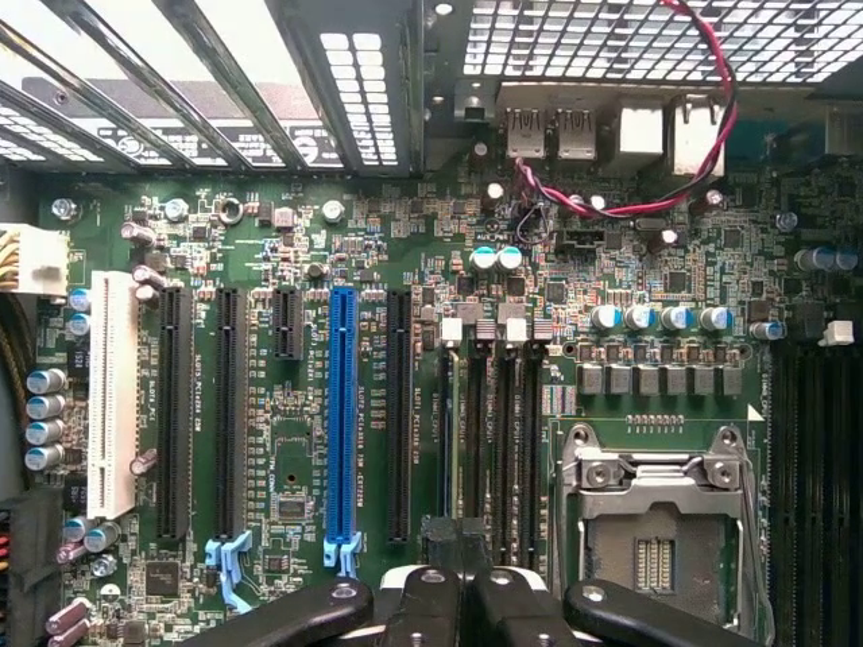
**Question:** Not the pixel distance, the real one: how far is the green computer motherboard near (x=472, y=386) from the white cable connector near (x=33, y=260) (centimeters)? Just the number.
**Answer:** 15.9

